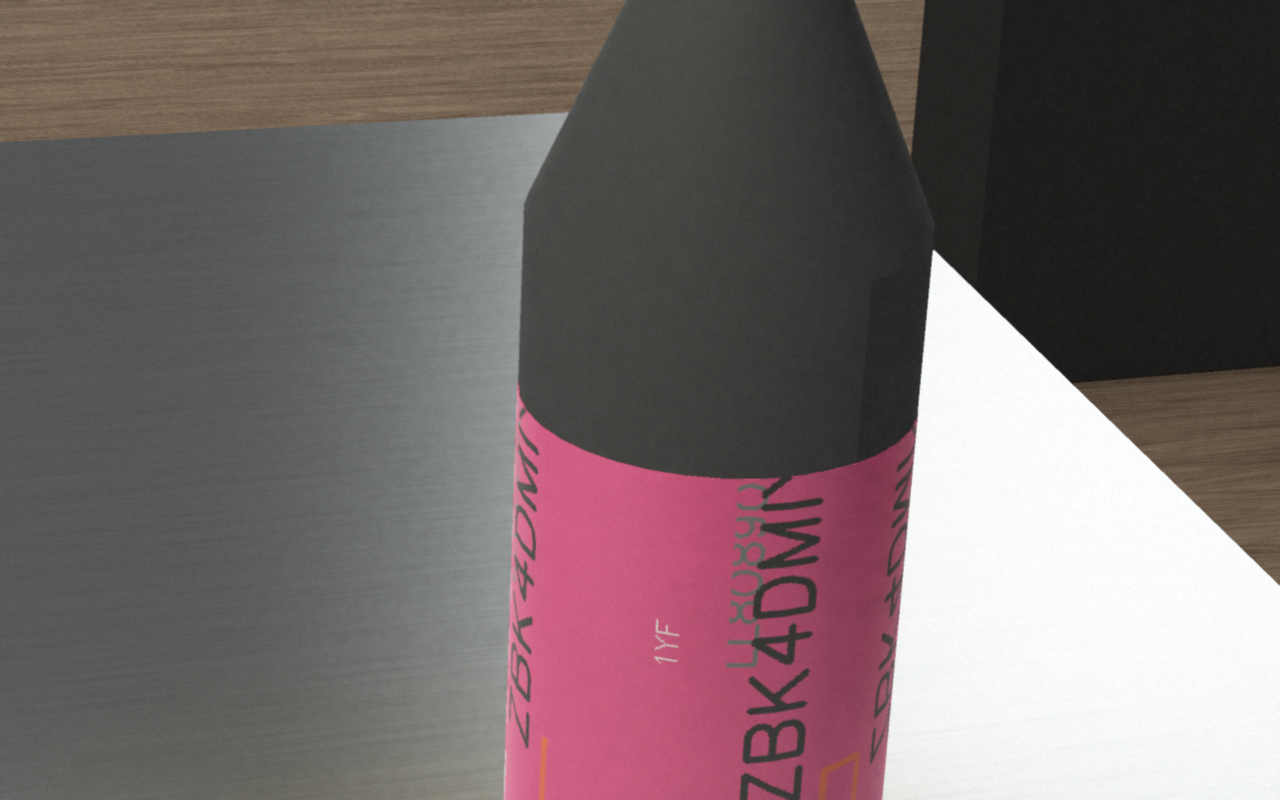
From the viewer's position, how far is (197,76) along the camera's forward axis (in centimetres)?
347.7

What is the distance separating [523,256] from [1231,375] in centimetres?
233.6

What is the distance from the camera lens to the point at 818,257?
0.52 m

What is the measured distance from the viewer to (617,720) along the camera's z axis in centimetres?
55.9

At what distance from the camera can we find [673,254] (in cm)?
52.1

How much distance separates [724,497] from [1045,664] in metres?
0.27

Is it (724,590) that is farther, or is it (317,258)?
(317,258)

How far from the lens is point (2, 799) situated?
704 mm

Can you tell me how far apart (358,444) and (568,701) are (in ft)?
1.10

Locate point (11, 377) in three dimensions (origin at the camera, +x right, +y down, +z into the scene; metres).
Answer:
(-0.193, -0.007, 0.923)

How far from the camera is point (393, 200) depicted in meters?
1.08

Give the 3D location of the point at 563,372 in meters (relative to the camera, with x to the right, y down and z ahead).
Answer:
(-0.014, -0.005, 0.541)

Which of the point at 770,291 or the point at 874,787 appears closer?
the point at 770,291

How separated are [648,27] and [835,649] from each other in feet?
0.40

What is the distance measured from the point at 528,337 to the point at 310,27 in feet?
10.40

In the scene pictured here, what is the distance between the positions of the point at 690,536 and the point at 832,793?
0.217ft

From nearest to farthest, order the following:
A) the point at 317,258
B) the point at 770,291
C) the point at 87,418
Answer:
the point at 770,291, the point at 87,418, the point at 317,258

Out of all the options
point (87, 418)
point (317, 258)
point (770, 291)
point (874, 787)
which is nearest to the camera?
point (770, 291)

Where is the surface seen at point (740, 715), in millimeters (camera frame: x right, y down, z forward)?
(19, 58, 555)

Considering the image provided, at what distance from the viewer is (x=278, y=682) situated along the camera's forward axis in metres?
0.76

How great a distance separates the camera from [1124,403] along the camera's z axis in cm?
274.6

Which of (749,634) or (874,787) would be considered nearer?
(749,634)

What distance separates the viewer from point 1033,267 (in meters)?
2.71
